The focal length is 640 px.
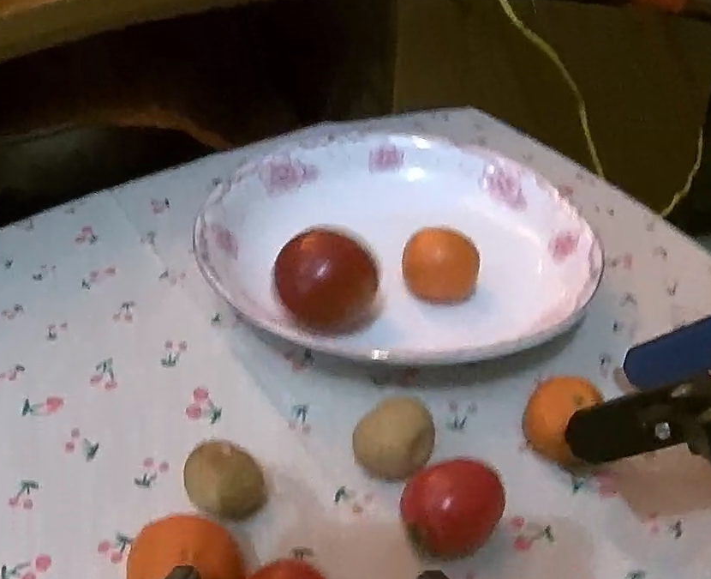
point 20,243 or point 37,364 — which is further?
point 20,243

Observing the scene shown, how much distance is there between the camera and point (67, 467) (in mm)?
211

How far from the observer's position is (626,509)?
0.205 m

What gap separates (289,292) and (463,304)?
0.275ft

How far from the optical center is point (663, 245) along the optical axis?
1.141 ft

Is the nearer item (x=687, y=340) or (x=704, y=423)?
(x=704, y=423)

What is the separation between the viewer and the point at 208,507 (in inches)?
7.48

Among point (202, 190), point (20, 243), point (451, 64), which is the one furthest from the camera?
point (451, 64)

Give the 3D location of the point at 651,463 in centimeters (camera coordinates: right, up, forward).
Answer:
(11.6, -6.2, 22.2)

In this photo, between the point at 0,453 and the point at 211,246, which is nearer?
the point at 0,453

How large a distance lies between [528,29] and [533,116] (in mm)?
82

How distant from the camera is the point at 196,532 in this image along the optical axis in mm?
165

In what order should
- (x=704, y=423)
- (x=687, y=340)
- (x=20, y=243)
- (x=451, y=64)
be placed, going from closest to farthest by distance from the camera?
(x=704, y=423)
(x=687, y=340)
(x=20, y=243)
(x=451, y=64)

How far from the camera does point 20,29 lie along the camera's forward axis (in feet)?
0.925

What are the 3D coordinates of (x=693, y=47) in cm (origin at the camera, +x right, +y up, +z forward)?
(36.3, 28.2, 59.1)

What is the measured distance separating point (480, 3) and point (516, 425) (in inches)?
13.73

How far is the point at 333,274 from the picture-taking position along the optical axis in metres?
0.245

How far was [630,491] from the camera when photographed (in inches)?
8.33

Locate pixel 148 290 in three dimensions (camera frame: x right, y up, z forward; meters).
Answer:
(-0.098, 0.002, 0.296)

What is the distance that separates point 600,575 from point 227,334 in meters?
0.178

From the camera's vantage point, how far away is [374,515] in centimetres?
20.3

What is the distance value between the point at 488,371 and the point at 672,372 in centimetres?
7.7

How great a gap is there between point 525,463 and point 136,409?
0.492 ft
